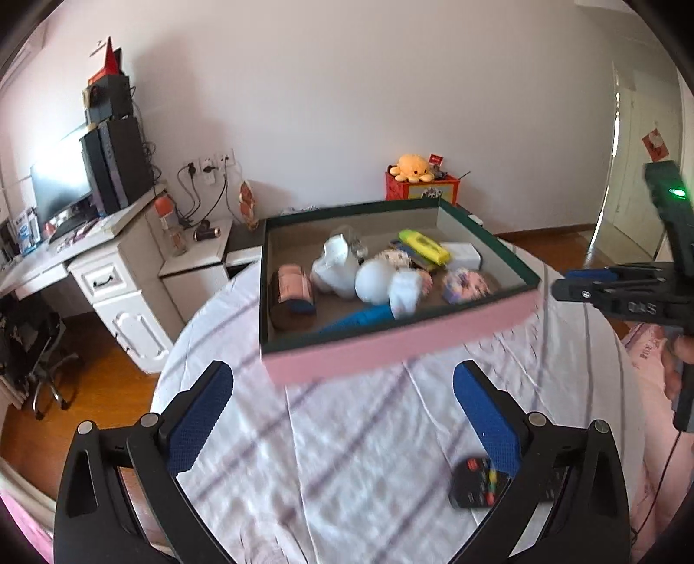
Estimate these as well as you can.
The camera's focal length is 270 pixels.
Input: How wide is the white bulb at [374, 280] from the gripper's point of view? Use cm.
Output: roughly 3.3 cm
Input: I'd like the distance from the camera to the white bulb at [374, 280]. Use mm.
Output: It's 253 mm away.
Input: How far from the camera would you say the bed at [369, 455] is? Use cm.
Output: I'd estimate 16.8 cm.
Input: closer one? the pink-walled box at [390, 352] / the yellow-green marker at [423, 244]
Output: The pink-walled box is the nearer one.
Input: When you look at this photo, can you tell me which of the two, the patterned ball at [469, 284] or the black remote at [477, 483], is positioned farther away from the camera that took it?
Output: Looks like the patterned ball.
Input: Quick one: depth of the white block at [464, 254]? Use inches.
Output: Maybe 12.7 in.
